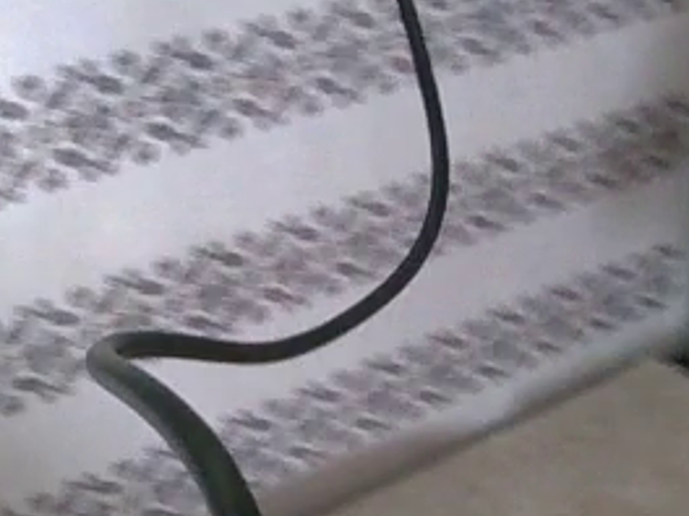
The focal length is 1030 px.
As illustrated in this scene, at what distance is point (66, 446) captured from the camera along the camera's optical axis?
26.00 inches

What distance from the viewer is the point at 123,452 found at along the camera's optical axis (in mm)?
684

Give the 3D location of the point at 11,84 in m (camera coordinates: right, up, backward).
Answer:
(-0.187, 0.097, -0.576)

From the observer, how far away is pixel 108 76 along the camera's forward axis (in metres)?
0.605

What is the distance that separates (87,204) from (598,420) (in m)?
0.467

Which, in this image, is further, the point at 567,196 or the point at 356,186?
the point at 567,196

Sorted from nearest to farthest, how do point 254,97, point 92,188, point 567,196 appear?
point 92,188, point 254,97, point 567,196

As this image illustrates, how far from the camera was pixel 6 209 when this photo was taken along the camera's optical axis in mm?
594

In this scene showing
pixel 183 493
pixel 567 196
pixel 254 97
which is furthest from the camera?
pixel 567 196

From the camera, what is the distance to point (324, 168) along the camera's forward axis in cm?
70.5

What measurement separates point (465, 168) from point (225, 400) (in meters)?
0.244

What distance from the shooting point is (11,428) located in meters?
0.635

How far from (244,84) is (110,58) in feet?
0.292

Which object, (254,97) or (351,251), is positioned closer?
(254,97)

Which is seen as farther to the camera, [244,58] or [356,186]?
[356,186]

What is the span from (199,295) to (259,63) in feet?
0.510

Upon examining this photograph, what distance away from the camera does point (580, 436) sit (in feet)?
2.751

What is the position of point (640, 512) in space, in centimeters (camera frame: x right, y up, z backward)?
(21.6, -18.7, -75.1)

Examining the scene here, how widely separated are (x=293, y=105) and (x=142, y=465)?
10.41 inches

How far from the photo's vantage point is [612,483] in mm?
782

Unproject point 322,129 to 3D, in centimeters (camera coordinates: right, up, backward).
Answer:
(-1.6, 8.5, -69.5)

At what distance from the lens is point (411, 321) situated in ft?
2.578

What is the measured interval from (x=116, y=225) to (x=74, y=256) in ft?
0.106
